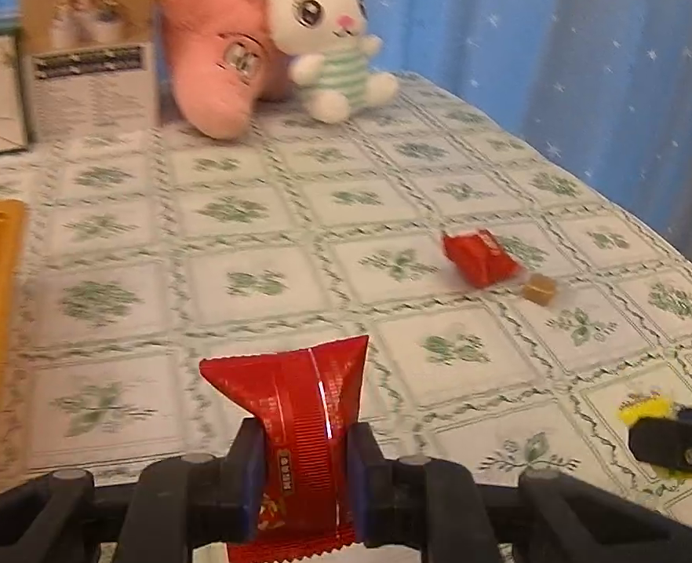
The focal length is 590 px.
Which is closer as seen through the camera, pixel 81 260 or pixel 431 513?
pixel 431 513

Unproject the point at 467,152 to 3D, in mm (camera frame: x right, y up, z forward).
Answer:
(123, 129, 572)

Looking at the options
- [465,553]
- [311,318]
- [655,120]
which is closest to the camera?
[465,553]

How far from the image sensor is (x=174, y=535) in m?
0.07

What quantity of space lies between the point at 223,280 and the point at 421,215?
17.1 centimetres

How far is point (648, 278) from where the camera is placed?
1.401 ft

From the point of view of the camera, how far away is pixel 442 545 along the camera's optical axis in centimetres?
7.3

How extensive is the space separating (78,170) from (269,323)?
266mm

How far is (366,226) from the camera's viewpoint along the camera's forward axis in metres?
0.44

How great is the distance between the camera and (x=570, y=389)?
0.32 meters

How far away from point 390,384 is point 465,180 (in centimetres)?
27.0

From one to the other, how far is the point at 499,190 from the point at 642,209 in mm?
754

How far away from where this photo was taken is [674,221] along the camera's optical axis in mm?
1100

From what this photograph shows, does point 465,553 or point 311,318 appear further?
point 311,318

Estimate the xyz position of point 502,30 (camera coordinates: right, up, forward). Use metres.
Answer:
(0.251, 0.395, 0.843)

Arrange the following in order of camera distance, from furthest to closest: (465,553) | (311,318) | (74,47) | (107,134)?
1. (107,134)
2. (74,47)
3. (311,318)
4. (465,553)

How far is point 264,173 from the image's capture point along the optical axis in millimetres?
492

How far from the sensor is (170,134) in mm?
553

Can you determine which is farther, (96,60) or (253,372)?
(96,60)

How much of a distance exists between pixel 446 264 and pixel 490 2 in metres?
0.60

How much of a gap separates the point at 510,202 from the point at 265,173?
214 millimetres

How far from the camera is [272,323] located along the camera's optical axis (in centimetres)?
34.3

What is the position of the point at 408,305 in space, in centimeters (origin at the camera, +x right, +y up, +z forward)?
(4.0, -1.5, 37.2)
